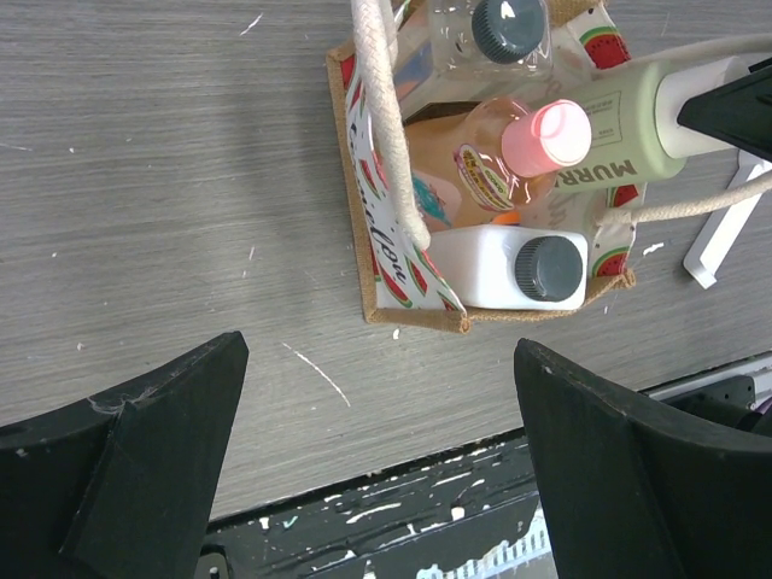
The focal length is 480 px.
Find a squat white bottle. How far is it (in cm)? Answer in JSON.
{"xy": [497, 265], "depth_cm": 25.2}
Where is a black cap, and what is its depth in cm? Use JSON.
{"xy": [548, 264], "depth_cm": 24.3}
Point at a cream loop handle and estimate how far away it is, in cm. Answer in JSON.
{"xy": [374, 18], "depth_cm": 13.9}
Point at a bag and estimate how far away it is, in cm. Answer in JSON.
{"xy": [405, 292], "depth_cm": 31.9}
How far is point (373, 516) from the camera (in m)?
0.410
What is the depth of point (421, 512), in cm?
42.7
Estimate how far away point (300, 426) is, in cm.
38.5
